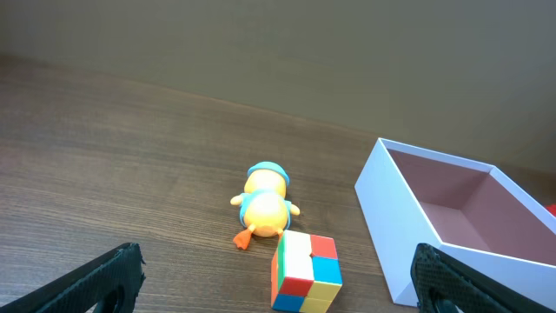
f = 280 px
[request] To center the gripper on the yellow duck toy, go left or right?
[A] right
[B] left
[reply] B
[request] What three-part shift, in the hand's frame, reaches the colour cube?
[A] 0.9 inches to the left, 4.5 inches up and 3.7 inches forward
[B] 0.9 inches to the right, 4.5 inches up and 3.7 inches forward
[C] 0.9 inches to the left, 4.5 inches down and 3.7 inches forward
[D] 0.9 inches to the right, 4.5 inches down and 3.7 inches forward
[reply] D
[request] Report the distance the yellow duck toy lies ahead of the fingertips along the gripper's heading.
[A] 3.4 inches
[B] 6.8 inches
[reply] B
